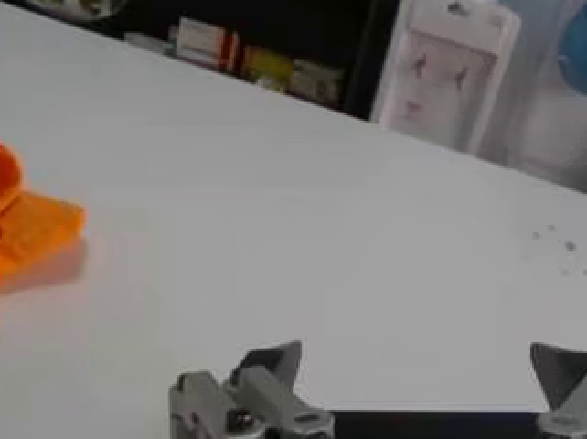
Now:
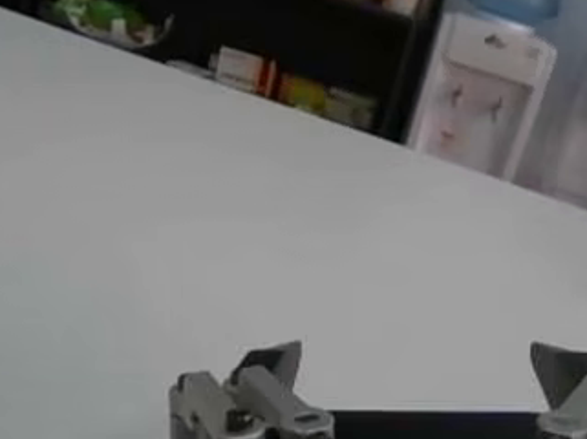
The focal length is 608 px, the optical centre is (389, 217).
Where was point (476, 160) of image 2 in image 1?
[442, 130]
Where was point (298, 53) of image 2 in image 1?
[261, 25]
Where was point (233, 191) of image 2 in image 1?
[168, 166]
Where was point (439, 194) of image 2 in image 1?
[387, 166]
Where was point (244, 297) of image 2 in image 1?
[169, 274]
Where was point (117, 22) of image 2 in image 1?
out of view
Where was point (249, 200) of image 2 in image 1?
[184, 175]
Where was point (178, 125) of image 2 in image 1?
[115, 99]
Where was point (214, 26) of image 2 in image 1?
out of view
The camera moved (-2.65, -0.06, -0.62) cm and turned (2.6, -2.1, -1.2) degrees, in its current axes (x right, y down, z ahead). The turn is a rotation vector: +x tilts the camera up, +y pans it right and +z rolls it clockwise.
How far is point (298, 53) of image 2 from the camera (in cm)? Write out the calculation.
In image 1: (261, 25)
Lens distortion: small
With the camera's turn undone = (261, 25) rotated by (-2.6, 2.1, 1.2) degrees = (289, 54)
Disparity in x = 289 - 298 = -9 px, too small to triangulate
Depth by eye ≈ 191.5 cm
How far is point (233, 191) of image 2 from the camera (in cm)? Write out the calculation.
In image 1: (168, 166)
Lens distortion: small
With the camera's turn undone = (168, 166) rotated by (-2.6, 2.1, 1.2) degrees = (194, 190)
Disparity in x = 194 - 233 = -39 px
Pixels from centre = 194 - 389 = -195 px
Depth = (focal length × move right - pixels from centre × move ahead) / disparity = (608 × (-2.65) - (-195) × (-0.62)) / (-39) = (-1611.2 - 120.9) / (-39) = -1732.1 / (-39) = 44.4 cm
